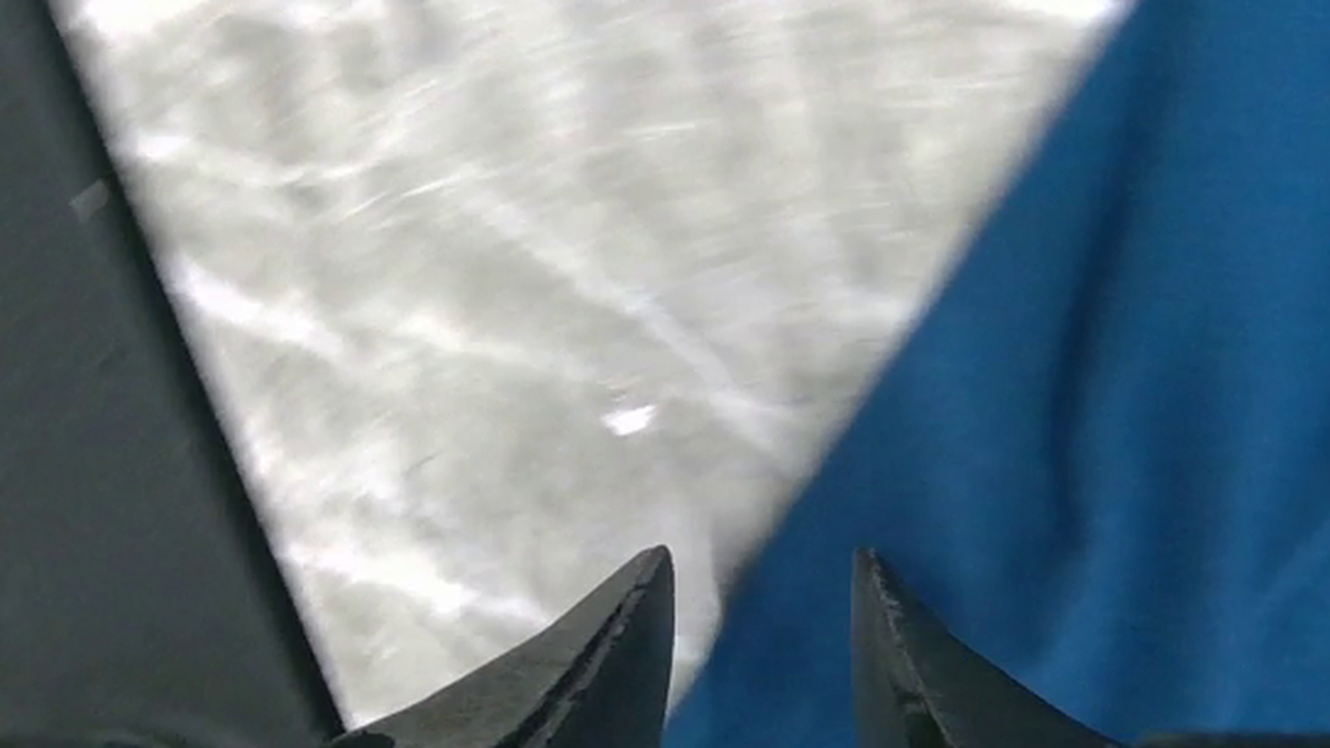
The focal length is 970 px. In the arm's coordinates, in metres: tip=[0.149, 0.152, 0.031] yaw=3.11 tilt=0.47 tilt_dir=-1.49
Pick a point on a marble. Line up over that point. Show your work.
Marble: at (553, 189)
Spot straight below the gripper: (771, 504)
Offset right in the picture ≈ -0.034 m
Offset up in the picture ≈ 0.055 m
Picture right, in the arm's axes = (cos(yaw), sin(yaw)) = (cos(3.11), sin(3.11)) = (-1.000, 0.032)
Picture up, in the arm's axes = (-sin(yaw), cos(yaw)) = (-0.032, -1.000)
Move = offset right · picture right + offset up · picture up = -0.034 · (-1.000, 0.032) + 0.055 · (-0.032, -1.000) = (0.032, -0.056) m
New position = tip + move = (0.149, 0.152) + (0.032, -0.056) = (0.181, 0.096) m
Distance to move = √(0.032² + (-0.056)²) = 0.064 m
Lined up before moving (within 0.02 m)? 0.064 ≥ 0.02, so no
